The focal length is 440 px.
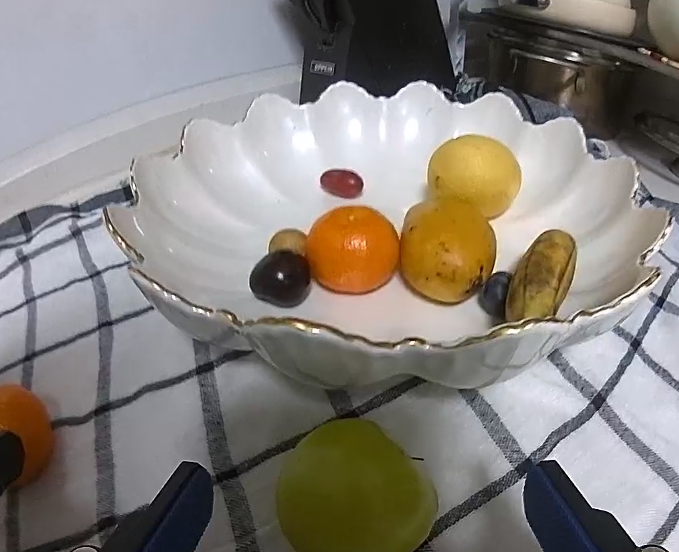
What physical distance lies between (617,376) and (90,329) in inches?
11.25

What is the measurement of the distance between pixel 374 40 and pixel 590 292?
1.054ft

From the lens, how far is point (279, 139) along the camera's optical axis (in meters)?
0.318

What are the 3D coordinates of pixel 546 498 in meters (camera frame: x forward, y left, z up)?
(0.086, -0.049, -0.051)

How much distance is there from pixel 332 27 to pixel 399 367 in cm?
37.4

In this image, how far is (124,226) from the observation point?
0.186 metres

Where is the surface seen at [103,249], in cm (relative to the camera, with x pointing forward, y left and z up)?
(29.4, 17.4, 2.5)

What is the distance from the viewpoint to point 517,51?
432 mm

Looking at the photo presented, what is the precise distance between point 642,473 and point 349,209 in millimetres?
182

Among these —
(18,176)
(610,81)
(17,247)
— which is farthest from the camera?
(610,81)

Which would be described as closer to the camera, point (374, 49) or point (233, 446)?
point (233, 446)

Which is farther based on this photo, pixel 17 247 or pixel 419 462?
pixel 17 247

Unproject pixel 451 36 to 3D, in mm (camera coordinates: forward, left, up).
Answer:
(499, -136, 316)

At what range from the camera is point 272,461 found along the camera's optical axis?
0.159 metres

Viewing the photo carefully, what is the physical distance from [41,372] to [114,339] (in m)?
0.050

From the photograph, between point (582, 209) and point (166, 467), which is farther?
point (582, 209)

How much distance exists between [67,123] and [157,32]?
0.425ft

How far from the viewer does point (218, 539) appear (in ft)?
0.436

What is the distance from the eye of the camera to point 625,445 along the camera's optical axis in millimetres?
149

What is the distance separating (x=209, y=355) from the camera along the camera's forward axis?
20.7cm

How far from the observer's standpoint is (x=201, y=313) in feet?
0.453

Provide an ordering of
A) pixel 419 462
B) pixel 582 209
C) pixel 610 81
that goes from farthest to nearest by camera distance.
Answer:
pixel 610 81, pixel 582 209, pixel 419 462

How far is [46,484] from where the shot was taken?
5.85 inches
